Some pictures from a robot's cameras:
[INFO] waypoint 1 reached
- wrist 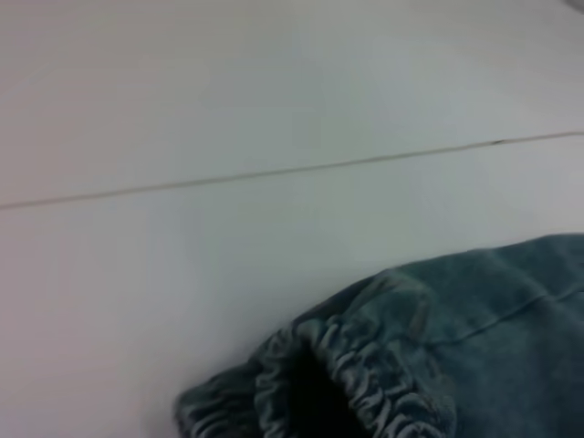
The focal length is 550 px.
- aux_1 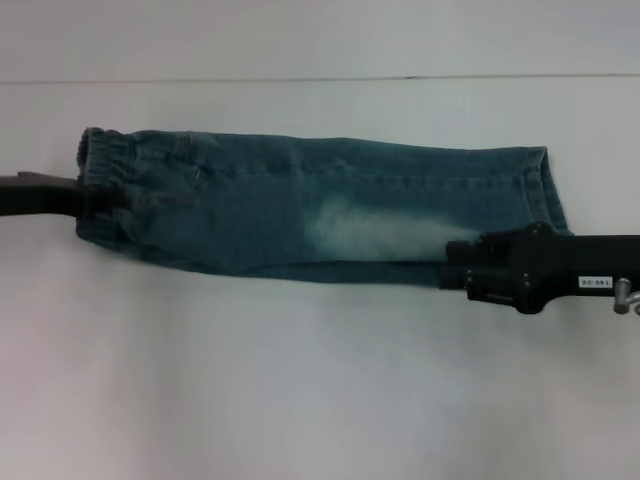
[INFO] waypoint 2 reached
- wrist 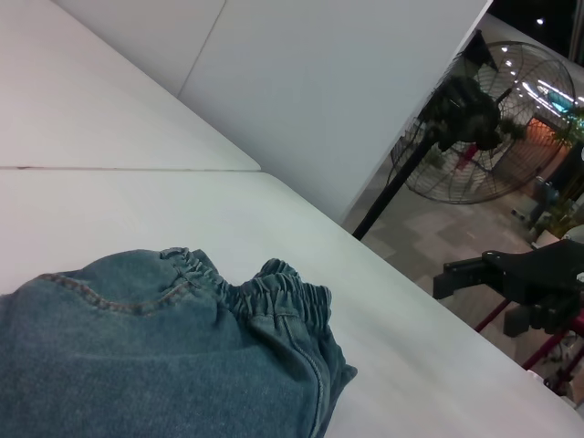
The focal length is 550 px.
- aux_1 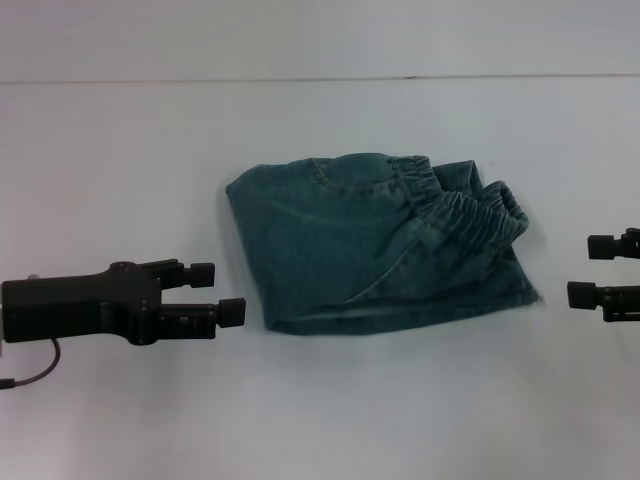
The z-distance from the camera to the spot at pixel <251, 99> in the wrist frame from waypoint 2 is 39 inches.
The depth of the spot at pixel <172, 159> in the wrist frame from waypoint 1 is 16 inches.
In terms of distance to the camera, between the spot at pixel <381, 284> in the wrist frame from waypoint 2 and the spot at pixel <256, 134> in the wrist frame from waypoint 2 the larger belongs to the spot at pixel <256, 134> in the wrist frame from waypoint 2.
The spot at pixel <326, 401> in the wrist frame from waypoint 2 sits 16 inches from the camera.
